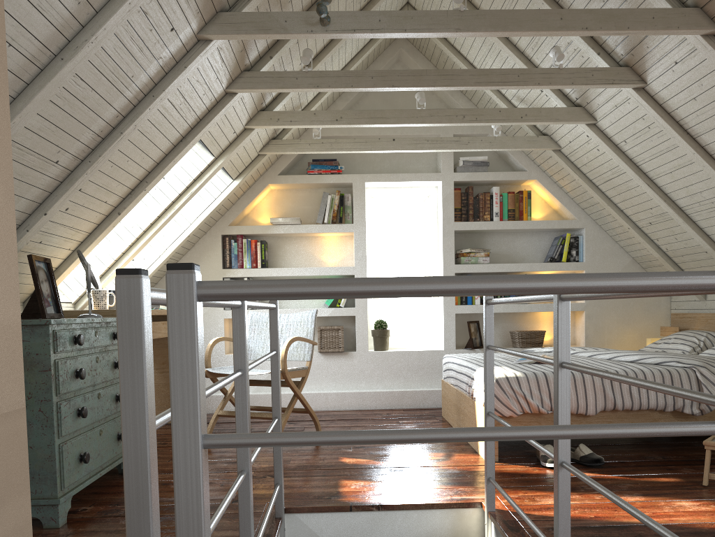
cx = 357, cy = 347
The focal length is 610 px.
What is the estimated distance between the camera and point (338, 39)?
367 cm

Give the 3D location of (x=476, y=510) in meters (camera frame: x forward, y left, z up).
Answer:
(2.46, -0.48, -0.65)

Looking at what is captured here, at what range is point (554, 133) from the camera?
4192 mm

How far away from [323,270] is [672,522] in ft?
10.6

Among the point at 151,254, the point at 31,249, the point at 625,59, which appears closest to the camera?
the point at 31,249

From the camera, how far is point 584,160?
418 centimetres

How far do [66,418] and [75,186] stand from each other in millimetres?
955

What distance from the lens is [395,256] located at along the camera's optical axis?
5.19m

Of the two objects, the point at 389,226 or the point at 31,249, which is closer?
the point at 31,249

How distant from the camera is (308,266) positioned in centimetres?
502

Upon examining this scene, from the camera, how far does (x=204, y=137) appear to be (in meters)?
3.29

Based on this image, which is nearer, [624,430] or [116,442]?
[624,430]

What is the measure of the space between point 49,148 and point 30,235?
46 centimetres

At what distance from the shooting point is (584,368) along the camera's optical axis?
4.53 ft

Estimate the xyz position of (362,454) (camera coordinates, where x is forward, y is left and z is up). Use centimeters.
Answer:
(332, -3, -57)

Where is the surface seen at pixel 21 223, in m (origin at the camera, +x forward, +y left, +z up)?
(2.50, 1.37, 0.51)

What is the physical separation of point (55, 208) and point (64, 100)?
572 millimetres

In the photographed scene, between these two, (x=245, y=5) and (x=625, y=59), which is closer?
(x=245, y=5)

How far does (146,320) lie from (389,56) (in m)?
4.60

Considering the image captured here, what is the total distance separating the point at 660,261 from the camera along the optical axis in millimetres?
4462

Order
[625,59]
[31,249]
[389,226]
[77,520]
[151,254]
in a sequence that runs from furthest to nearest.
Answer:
[389,226] > [151,254] > [625,59] > [31,249] > [77,520]

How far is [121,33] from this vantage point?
2.06 m

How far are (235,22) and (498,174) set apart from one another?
2864mm
